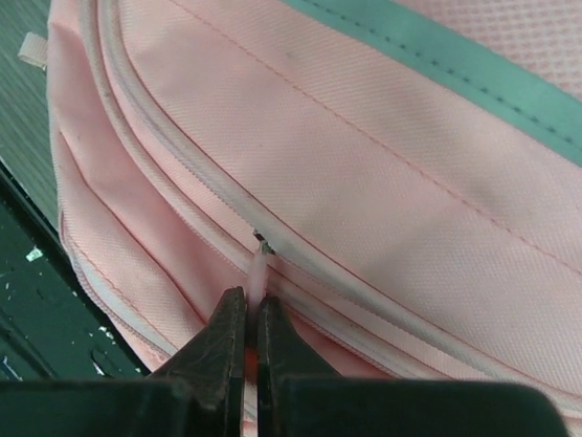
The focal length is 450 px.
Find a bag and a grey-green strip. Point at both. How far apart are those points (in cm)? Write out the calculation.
Bag: at (453, 168), depth ≈ 10.7 cm
Grey-green strip: at (574, 130), depth ≈ 9.9 cm
Gap across the image ≈ 2.4 cm
Depth gap = 10.7 - 9.9 = 0.8 cm
Straight-line distance = sqrt(gap across the image^2 + depth gap^2) = sqrt(2.4^2 + 0.8^2) = 2.5 cm
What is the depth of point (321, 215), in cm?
11.8
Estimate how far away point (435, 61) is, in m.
0.106
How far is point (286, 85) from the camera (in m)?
0.119
